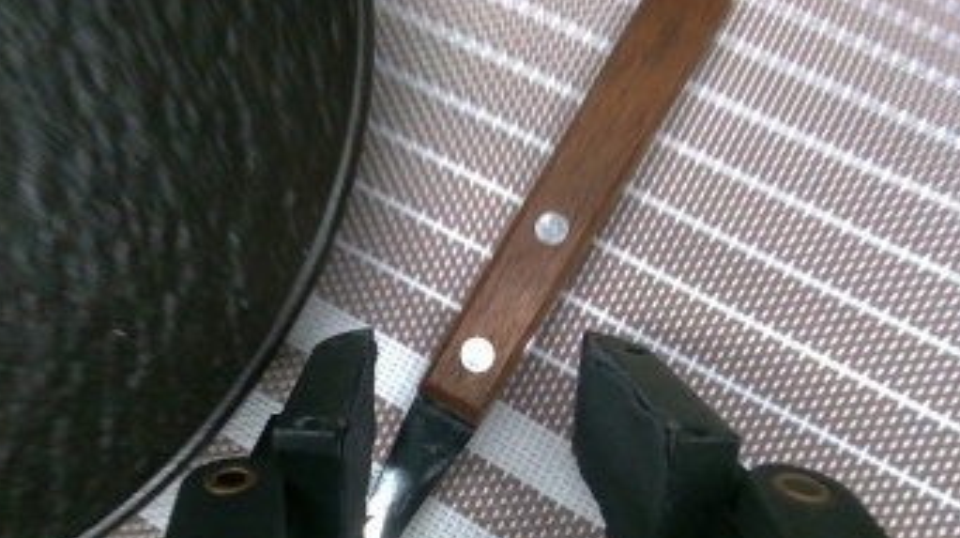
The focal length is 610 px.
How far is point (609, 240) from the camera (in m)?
0.128
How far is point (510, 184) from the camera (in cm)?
13.2
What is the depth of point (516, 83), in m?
0.135
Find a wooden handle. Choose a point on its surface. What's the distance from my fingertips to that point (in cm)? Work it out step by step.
Where the fingertips would meet: at (464, 367), depth ≈ 11.2 cm
Wooden handle: at (668, 38), depth ≈ 10.0 cm
Ahead = object depth − fingertip depth = 10.0 − 11.2 = -1.2 cm
Right of the fingertips ≈ 3.3 cm
Down from the fingertips ≈ -5.5 cm
Straight-line distance = √(ahead² + right² + down²) = √((-1.2)² + 3.3² + (-5.5)²) = 6.5 cm
